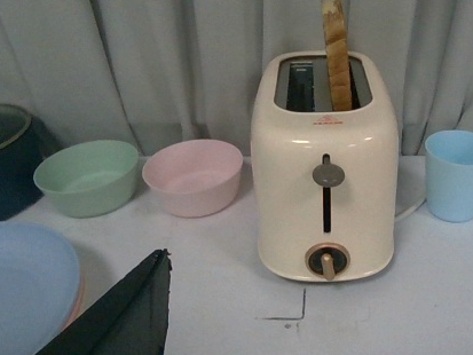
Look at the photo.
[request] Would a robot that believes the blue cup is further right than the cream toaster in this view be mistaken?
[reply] no
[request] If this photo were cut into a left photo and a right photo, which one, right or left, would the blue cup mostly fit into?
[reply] right
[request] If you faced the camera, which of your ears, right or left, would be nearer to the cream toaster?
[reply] left
